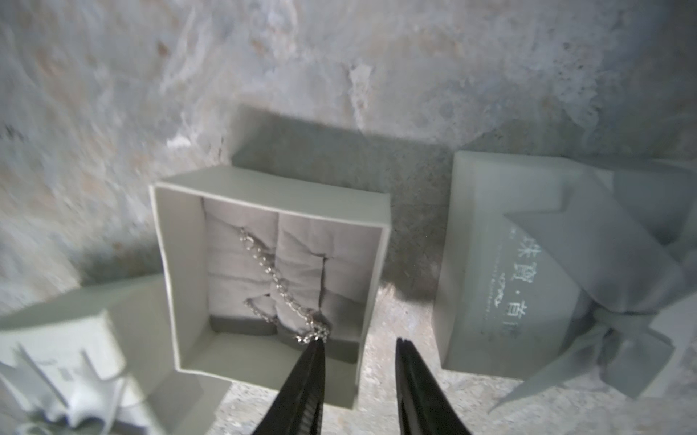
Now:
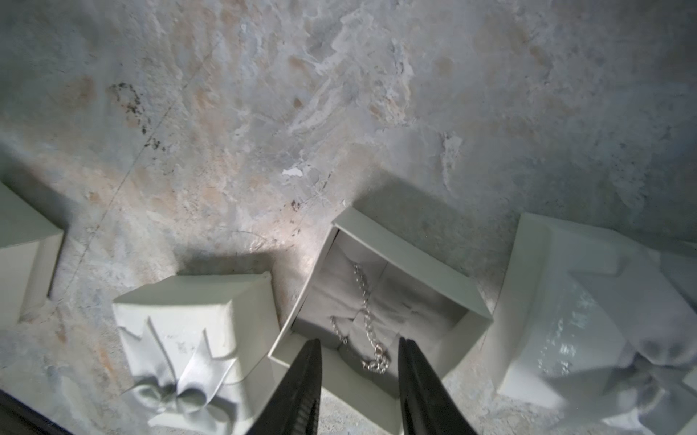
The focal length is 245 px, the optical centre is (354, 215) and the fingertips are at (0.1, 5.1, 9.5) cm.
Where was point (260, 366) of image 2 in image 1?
[170, 380]
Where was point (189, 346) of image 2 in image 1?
[72, 370]
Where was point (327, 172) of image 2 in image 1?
[219, 136]
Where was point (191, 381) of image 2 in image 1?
[85, 410]
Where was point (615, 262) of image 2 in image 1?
[558, 194]
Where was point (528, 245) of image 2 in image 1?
[461, 190]
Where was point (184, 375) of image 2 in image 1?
[74, 404]
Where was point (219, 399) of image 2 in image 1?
[121, 425]
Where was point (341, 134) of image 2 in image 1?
[224, 83]
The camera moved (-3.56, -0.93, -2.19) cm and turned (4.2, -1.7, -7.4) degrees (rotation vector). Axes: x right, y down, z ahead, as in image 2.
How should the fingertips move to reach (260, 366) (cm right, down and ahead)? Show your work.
Same point in image 1: (170, 380)
Lens distortion: small
Without the rotation = (170, 380) rotated by (-4.2, 1.7, 7.4) degrees = (151, 377)
Shift in x = 151 − 260 = -109 px
Pixels from centre = 151 − 354 = -203 px
Depth = (focal length × move right − pixels from centre × move ahead) / shift = (245 × (-3.56) − (-203) × (-2.19)) / (-109) = (-872.2 − 444.57) / (-109) = -1316.77 / (-109) = 12.1 cm
Right of the camera ≈ -4.7 cm
Down from the camera ≈ 7.0 cm
From the fingertips = (right, down, depth) − fingertips = (-4.7, 7.0, 12.1) − (0.1, 5.1, 9.5) = (-4.8, 1.9, 2.6) cm
Between the fingers? no
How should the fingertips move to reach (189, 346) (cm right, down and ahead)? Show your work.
Same point in image 1: (72, 370)
Lens distortion: small
Without the rotation = (72, 370) rotated by (-4.2, 1.7, 7.4) degrees = (58, 352)
Shift in x = 58 − 189 = -131 px
Pixels from centre = 58 − 354 = -296 px
Depth = (focal length × move right − pixels from centre × move ahead) / shift = (245 × (-3.56) − (-296) × (-2.19)) / (-131) = (-872.2 − 648.24) / (-131) = -1520.44 / (-131) = 11.6 cm
Right of the camera ≈ -7.9 cm
Down from the camera ≈ 5.8 cm
From the fingertips = (right, down, depth) − fingertips = (-7.9, 5.8, 11.6) − (0.1, 5.1, 9.5) = (-8.0, 0.7, 2.1) cm
Between the fingers? no
